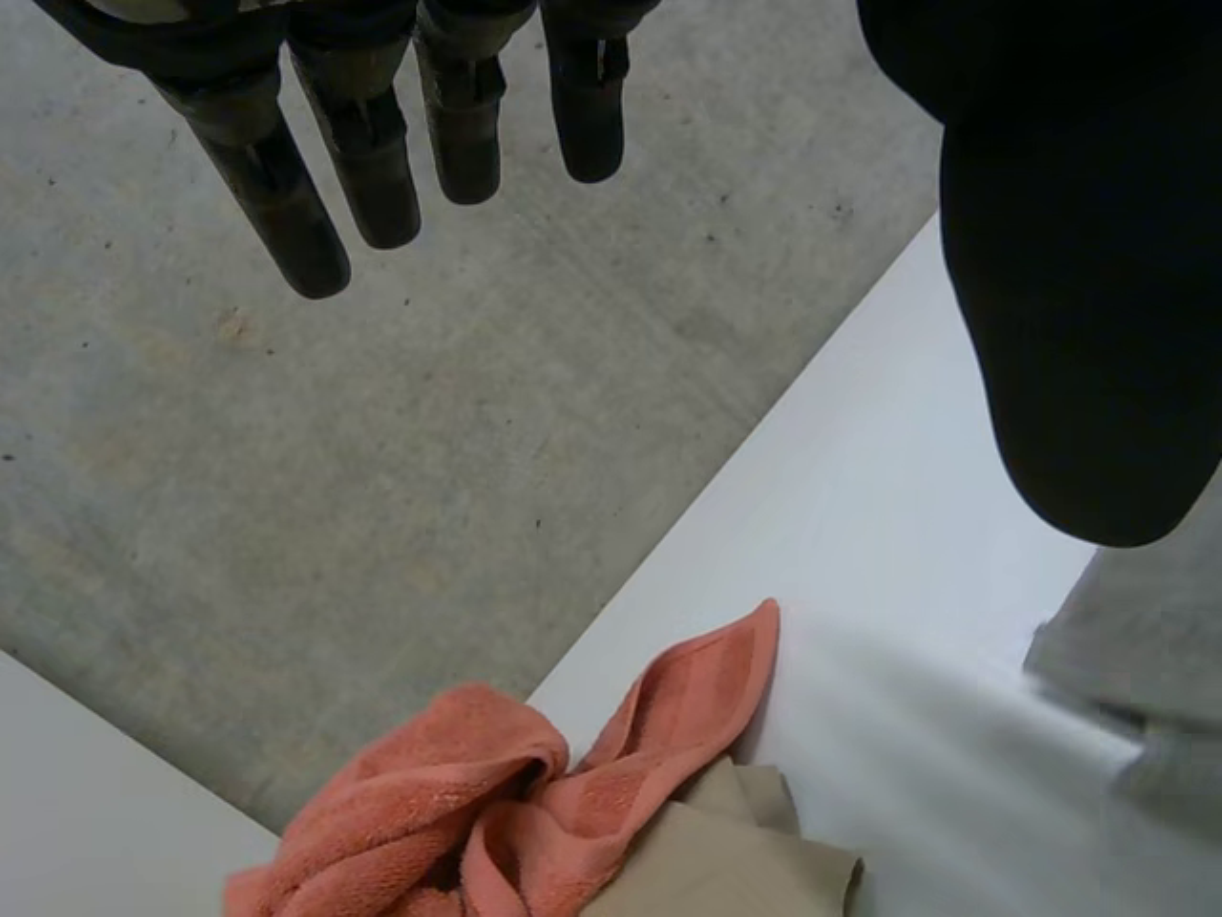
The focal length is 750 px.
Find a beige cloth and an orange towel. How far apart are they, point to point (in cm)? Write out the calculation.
Beige cloth: pixel (722, 851), depth ≈ 27.9 cm
Orange towel: pixel (455, 816), depth ≈ 32.0 cm
Difference across the image ≈ 10.9 cm
Depth difference = 32.0 − 27.9 = 4.1 cm
Total distance = √(difference across the image² + depth difference²) = √(10.9² + 4.1²) = 11.6 cm
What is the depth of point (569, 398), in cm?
69.2
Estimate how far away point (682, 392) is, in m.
0.713
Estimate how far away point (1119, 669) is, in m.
0.237
